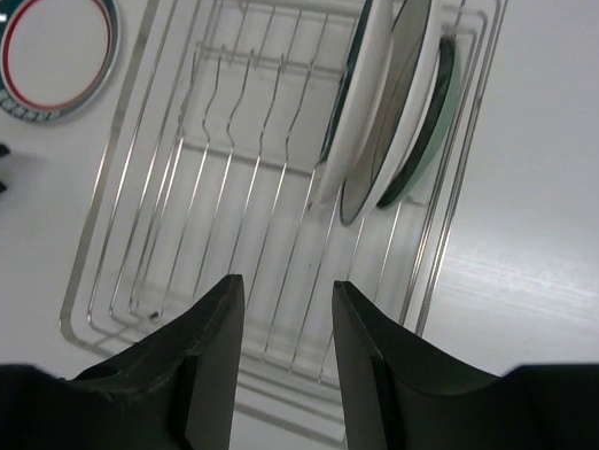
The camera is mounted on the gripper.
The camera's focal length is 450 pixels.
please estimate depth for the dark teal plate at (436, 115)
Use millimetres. ~308 mm
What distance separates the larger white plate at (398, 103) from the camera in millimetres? ~278 mm
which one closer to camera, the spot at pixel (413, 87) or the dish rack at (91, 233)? the spot at pixel (413, 87)
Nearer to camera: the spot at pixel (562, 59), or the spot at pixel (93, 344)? the spot at pixel (562, 59)
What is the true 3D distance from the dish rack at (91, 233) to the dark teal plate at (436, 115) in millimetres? ~411 mm
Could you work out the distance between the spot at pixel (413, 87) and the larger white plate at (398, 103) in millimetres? ~15 mm
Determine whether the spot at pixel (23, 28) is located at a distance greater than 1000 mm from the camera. no
